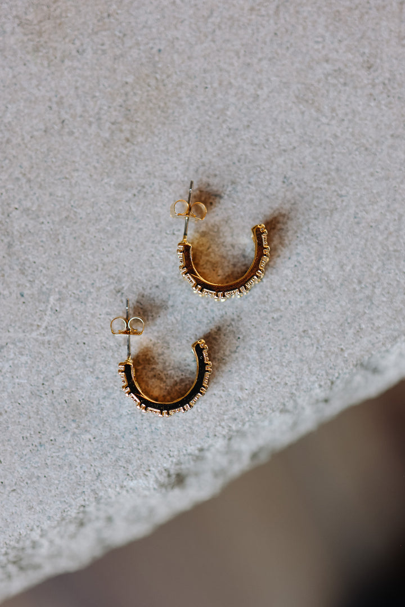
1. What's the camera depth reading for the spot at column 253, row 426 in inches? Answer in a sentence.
The scene depth at the spot at column 253, row 426 is 4.1 inches.
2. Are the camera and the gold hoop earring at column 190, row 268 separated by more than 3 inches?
yes
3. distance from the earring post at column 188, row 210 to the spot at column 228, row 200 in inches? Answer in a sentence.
Taking depth into account, the earring post at column 188, row 210 and the spot at column 228, row 200 are 0.3 inches apart.
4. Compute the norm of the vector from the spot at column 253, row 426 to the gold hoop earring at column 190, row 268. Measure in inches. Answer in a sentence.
Measured point to point, the spot at column 253, row 426 and the gold hoop earring at column 190, row 268 are 1.2 inches apart.
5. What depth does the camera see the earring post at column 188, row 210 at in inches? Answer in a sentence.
Measured from the camera, the earring post at column 188, row 210 is 3.8 inches away.
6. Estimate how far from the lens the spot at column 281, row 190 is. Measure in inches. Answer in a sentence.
From the lens, the spot at column 281, row 190 is about 4.0 inches away.
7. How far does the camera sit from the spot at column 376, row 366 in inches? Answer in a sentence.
The distance from the camera to the spot at column 376, row 366 is 4.1 inches.
